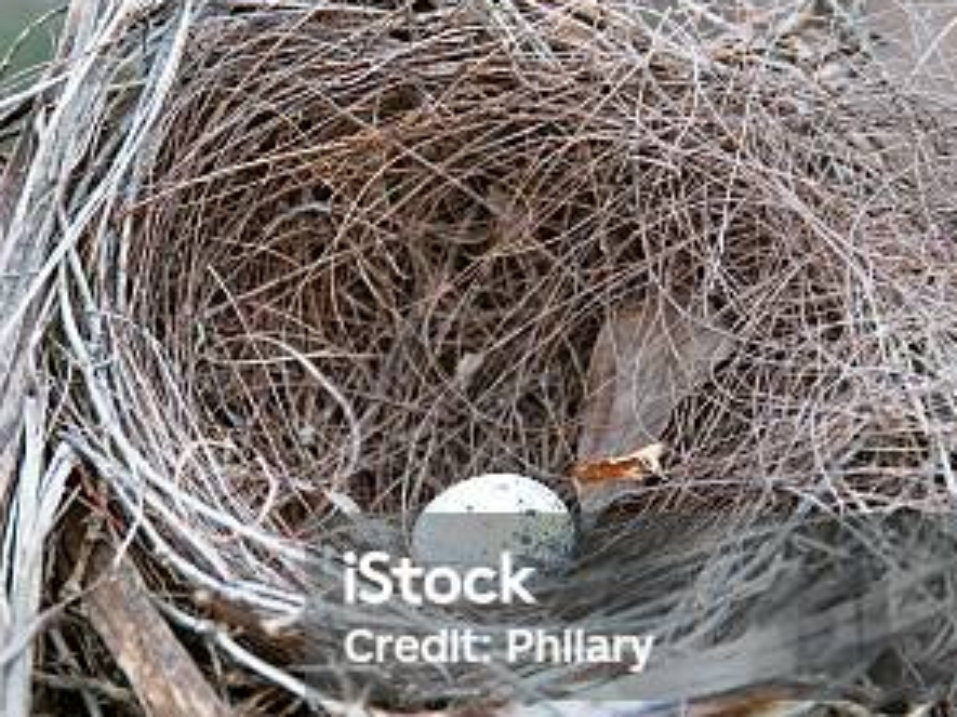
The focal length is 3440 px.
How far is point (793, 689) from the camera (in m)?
0.331
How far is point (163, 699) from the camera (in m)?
0.338
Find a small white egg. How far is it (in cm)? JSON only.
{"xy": [494, 523], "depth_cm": 38.9}
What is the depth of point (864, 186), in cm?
40.7
